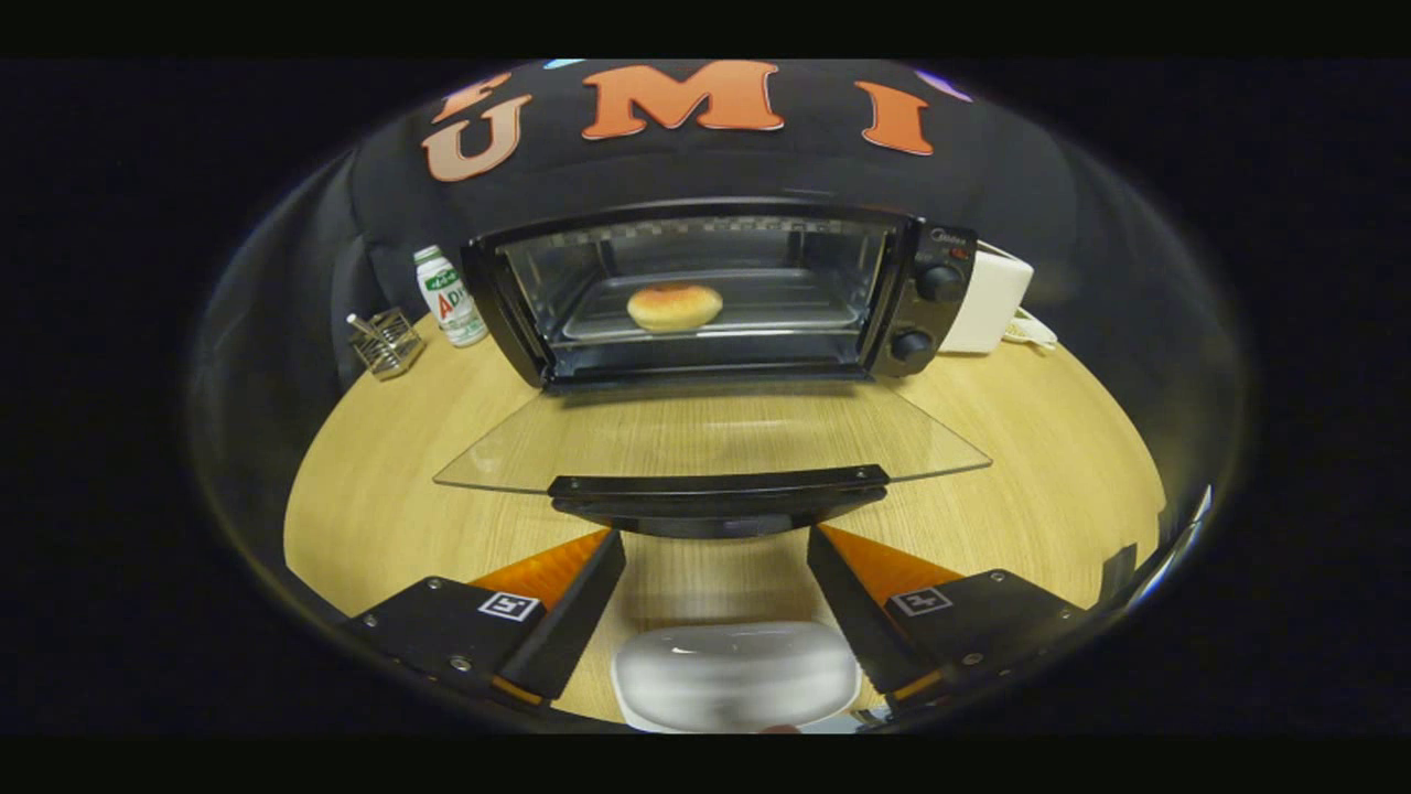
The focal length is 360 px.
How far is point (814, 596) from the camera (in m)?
0.180
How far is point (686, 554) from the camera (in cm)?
20.7
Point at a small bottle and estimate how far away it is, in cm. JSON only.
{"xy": [438, 279], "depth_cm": 33.8}
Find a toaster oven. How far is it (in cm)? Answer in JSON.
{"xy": [844, 285], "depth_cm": 26.3}
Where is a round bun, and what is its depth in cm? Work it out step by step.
Position in the image: (668, 307)
Edges: (627, 307), (721, 307)
Apparent span = 721 - 627 = 94 px
True span ≈ 7.2 cm
Depth = focal length · true span / apparent span = 360 · 7.2 / 94 = 27.6 cm
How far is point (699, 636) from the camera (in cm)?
15.7
